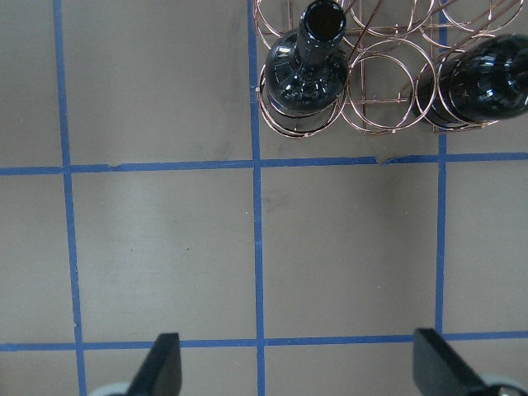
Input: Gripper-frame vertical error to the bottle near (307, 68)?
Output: Go 14.4 cm up.
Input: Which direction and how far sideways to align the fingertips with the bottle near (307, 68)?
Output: I'd say 1.9 cm right.
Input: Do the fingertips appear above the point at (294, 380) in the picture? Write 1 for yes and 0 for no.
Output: 1.
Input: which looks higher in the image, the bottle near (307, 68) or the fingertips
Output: In the image, the bottle near (307, 68) appears higher than the fingertips.
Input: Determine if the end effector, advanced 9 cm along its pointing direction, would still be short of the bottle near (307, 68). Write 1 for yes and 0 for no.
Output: 1
